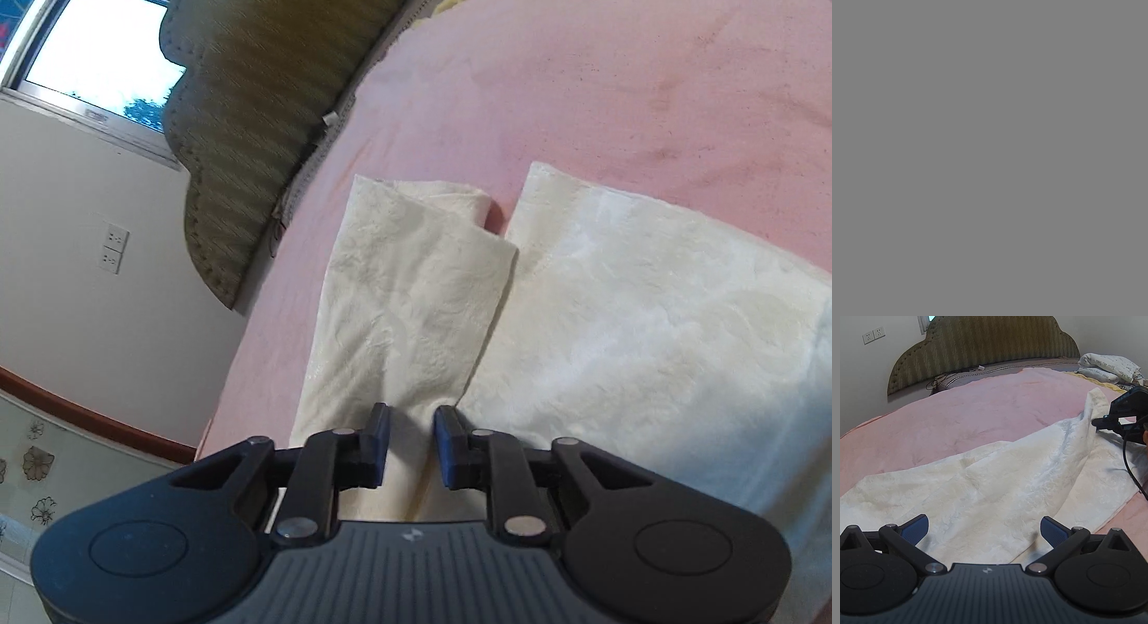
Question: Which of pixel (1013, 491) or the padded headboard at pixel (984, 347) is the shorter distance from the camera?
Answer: pixel (1013, 491)

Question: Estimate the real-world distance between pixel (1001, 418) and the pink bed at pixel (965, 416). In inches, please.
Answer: 3.7 inches

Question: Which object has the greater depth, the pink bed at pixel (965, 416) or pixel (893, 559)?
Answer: the pink bed at pixel (965, 416)

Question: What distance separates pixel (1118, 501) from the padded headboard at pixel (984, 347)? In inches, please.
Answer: 61.3 inches

